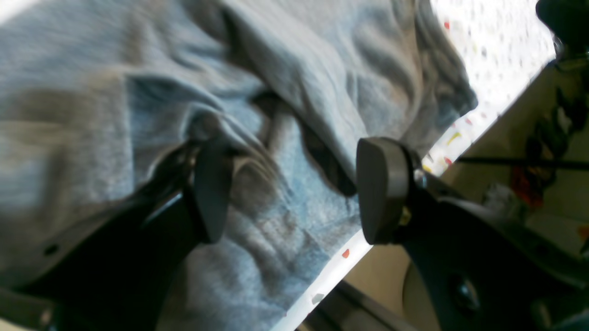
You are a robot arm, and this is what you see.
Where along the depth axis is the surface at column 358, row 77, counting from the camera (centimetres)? 16.7
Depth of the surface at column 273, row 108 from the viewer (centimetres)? 15.1
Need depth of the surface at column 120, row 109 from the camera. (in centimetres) 11.6
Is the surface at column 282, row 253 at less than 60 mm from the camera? no
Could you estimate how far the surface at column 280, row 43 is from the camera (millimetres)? 132
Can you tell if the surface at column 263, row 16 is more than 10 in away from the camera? no
